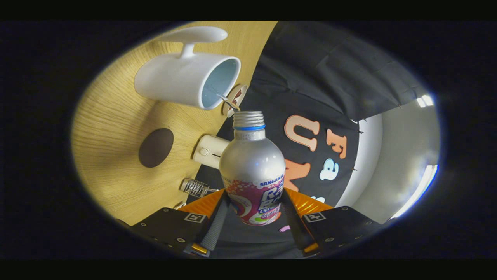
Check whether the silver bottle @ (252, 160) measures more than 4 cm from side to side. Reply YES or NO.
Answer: YES
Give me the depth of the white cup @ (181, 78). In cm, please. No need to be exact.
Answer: approx. 8 cm
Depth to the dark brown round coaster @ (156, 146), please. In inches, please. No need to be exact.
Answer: approx. 7 in
